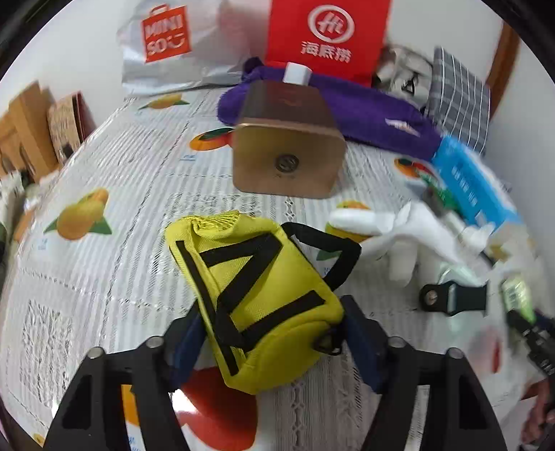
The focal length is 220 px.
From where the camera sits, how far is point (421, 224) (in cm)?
12.8

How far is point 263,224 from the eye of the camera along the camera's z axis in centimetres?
11.0

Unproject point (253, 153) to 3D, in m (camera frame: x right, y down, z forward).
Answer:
(-0.017, -0.051, 0.150)

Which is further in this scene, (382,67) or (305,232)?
(382,67)

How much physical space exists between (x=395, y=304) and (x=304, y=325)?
8.8 centimetres

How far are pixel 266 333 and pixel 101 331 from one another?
10.9 cm

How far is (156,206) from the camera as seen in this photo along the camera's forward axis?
0.16 meters

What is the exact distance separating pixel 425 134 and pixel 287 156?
0.33 meters

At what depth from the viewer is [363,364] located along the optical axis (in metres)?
0.07

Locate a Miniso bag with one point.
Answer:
[164,45]

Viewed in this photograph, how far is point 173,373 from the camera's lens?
5.9 centimetres

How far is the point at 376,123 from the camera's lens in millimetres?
239

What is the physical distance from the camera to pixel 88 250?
4.95 inches

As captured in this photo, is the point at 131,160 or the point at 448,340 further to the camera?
the point at 131,160

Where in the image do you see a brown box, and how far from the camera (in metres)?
[286,160], 0.156 metres

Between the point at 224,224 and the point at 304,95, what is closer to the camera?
the point at 224,224

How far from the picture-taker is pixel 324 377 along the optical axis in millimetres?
101

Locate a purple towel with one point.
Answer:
[369,113]

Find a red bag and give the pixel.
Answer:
[326, 30]

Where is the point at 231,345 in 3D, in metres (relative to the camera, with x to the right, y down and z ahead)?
(-0.019, 0.049, 0.081)

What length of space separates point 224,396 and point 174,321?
5.1 cm
